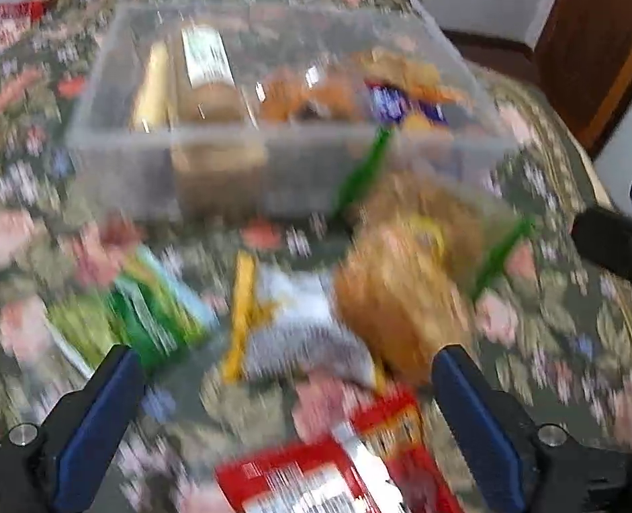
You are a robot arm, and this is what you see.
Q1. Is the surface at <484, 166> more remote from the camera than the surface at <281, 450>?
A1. yes

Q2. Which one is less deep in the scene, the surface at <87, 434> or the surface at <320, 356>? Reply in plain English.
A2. Comparing the surface at <87, 434> with the surface at <320, 356>, the nearer to the camera is the surface at <87, 434>.

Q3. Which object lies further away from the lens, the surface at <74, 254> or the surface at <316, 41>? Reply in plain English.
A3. Of the surface at <74, 254> and the surface at <316, 41>, the one farther from the camera is the surface at <316, 41>.

